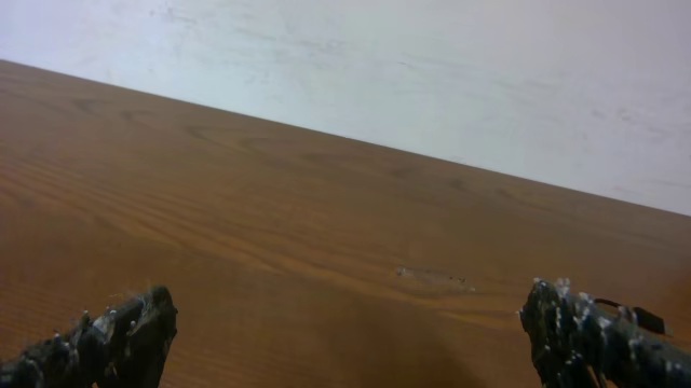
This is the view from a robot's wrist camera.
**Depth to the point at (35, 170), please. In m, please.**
About 0.391 meters

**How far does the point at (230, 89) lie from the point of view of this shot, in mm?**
About 596 millimeters

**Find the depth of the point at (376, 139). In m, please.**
About 0.595 meters

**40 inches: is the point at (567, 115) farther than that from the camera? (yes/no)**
No

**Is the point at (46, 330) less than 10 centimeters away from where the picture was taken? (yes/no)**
No

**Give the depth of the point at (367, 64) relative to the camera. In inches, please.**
About 21.1 inches

